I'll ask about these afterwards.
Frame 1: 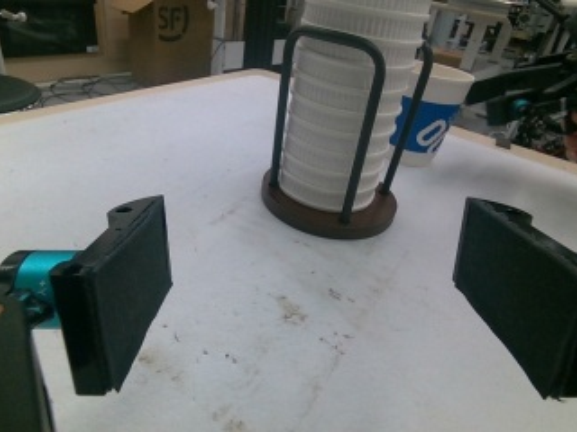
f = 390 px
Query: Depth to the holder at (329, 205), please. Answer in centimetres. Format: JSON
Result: {"estimate_cm": 28}
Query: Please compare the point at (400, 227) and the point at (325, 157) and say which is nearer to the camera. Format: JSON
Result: {"estimate": "point at (325, 157)"}
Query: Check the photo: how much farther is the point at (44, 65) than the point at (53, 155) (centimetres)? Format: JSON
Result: {"estimate_cm": 188}
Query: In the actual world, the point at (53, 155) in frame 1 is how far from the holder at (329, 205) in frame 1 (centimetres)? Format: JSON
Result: {"estimate_cm": 23}
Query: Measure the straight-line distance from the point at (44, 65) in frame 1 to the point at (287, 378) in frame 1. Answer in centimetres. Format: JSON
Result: {"estimate_cm": 264}
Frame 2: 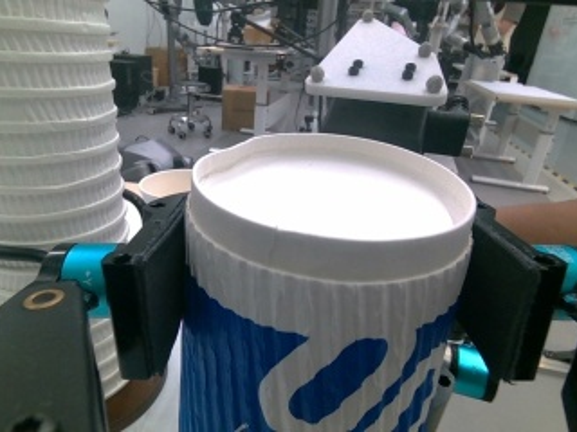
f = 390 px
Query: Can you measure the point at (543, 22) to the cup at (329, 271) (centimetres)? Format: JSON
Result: {"estimate_cm": 555}
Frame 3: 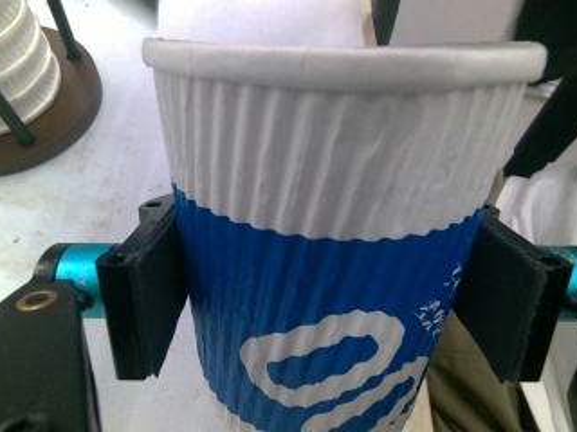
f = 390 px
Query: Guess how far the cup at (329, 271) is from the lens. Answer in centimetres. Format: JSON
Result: {"estimate_cm": 6}
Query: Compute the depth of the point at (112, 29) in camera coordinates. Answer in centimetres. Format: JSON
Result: {"estimate_cm": 26}
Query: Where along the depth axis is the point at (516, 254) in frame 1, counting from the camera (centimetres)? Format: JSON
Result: {"estimate_cm": 8}
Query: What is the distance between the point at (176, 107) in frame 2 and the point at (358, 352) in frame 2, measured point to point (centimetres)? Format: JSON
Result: {"estimate_cm": 394}
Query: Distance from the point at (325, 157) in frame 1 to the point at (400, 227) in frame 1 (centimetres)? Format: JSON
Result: {"estimate_cm": 9}
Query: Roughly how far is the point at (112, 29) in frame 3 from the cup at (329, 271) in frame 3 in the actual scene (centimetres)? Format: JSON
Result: {"estimate_cm": 27}
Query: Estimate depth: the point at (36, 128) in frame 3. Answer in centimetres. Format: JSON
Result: {"estimate_cm": 20}
